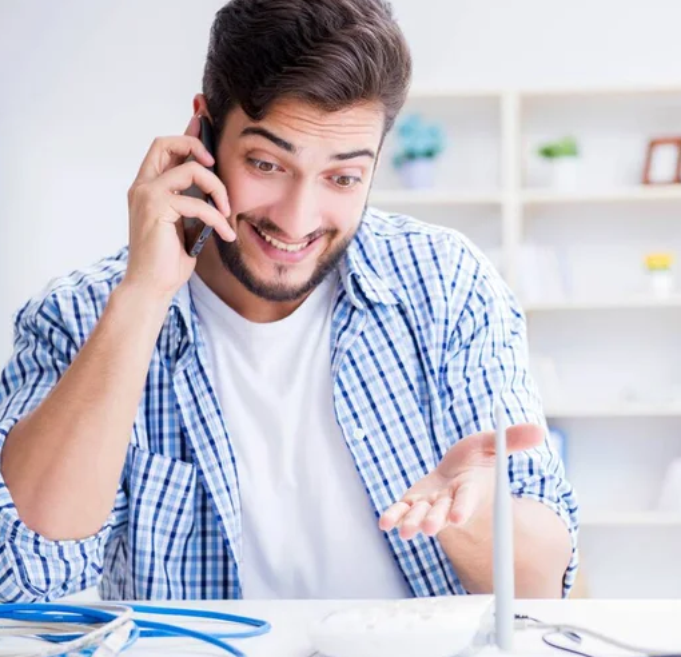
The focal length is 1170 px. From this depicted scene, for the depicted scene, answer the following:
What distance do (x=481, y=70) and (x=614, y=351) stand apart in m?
1.13

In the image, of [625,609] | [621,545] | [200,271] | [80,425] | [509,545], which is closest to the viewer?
[509,545]

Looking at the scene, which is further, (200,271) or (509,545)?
(200,271)

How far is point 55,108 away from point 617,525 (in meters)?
2.59

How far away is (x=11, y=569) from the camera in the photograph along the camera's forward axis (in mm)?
1276

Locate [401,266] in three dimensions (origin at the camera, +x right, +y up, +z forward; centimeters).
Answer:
(8, 8, 155)

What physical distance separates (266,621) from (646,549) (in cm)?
337

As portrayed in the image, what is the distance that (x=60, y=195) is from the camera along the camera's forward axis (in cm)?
439

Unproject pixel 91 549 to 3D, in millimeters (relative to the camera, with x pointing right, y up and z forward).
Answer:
(-284, -252, 1331)

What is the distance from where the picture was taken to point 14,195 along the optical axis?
14.4ft

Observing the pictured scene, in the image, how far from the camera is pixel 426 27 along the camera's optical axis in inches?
168

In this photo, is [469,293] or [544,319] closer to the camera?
[469,293]

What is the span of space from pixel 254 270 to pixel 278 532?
0.33 meters

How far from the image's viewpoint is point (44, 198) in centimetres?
440

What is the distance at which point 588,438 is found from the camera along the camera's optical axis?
13.8ft

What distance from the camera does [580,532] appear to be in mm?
4083

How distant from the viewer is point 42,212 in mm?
4388

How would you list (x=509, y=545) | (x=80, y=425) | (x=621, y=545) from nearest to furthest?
(x=509, y=545)
(x=80, y=425)
(x=621, y=545)

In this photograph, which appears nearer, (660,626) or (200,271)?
(660,626)

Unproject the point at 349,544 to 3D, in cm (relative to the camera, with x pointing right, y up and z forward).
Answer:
(1, -26, 142)

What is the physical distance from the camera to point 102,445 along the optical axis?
4.25ft

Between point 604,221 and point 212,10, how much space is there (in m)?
1.65

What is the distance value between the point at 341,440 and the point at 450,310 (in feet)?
0.71
